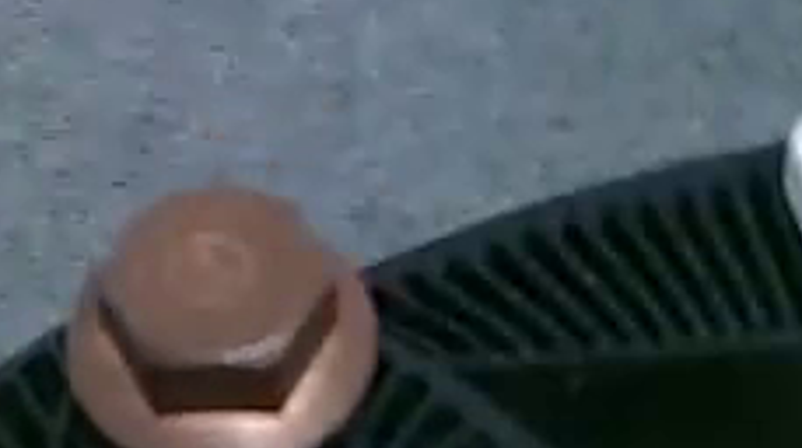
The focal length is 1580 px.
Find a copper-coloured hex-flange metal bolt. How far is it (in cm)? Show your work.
Pixel: (225, 330)
Edge pixels: (119, 446), (317, 238)
Size in the image = √((317 - 119)² + (446 - 238)²) = 287 px
Actual size ≈ 2.1 cm
Depth = focal length · actual size / size in the image = 1580 · 2.1 / 287 = 11.6 cm
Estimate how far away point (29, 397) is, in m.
0.118
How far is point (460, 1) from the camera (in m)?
0.591
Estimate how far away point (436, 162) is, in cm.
49.8
